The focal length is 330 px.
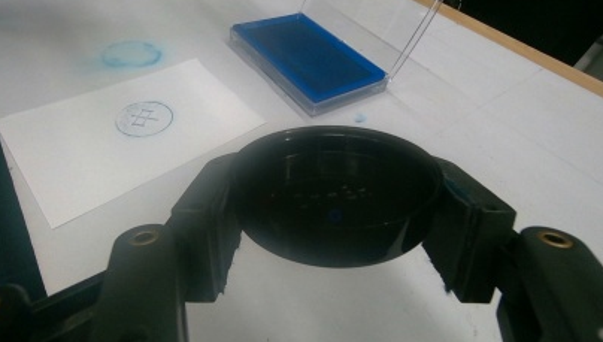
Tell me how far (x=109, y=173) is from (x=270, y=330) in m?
0.136

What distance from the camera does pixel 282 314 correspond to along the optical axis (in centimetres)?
16.0

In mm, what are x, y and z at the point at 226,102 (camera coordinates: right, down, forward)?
(-61, -55, 261)

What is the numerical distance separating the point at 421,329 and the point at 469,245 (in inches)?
4.43

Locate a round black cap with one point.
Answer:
[333, 194]

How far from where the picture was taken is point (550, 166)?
0.260 m

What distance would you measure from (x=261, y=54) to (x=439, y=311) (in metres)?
0.240

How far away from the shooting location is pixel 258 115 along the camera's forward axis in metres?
0.255

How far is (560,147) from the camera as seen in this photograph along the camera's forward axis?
0.918 feet

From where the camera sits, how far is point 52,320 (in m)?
0.057

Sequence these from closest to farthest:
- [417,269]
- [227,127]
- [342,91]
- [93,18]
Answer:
1. [417,269]
2. [227,127]
3. [342,91]
4. [93,18]

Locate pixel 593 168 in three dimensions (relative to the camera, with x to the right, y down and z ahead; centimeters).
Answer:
(24.0, -0.2, 26.6)

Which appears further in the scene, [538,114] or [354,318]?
[538,114]

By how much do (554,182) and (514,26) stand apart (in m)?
1.717

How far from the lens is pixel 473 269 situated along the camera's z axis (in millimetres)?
72

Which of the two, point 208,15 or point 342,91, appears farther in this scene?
point 208,15

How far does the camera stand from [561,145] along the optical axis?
0.281 metres

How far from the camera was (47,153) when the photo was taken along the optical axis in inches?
8.05
